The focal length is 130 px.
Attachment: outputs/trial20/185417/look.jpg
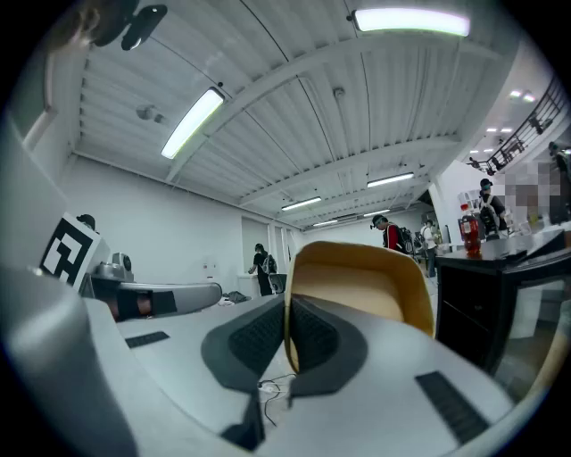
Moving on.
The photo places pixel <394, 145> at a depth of 1.97 metres.
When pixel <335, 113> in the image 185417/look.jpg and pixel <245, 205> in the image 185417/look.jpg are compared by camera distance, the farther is pixel <245, 205> in the image 185417/look.jpg.
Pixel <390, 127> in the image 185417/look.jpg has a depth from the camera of 1.62 metres.
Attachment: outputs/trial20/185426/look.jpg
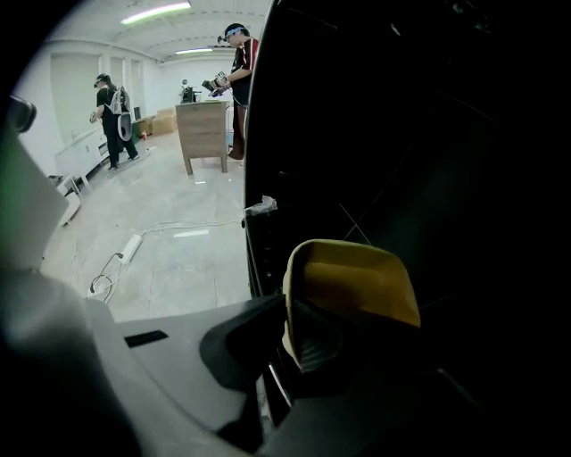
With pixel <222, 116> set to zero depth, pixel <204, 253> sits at -0.17 metres.
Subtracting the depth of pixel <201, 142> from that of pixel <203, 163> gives 0.41 metres.
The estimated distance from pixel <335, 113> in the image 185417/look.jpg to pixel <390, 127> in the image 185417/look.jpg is 1.06 metres.
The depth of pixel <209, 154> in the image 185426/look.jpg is 1.18 metres.
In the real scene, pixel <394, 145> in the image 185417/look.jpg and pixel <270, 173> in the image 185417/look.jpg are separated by 2.59 metres, point to point.
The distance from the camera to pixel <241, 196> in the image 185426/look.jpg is 1.21 metres.
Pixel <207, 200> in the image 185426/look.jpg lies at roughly 1.07 metres from the camera.
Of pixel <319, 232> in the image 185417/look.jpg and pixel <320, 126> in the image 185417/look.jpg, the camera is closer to pixel <320, 126> in the image 185417/look.jpg.
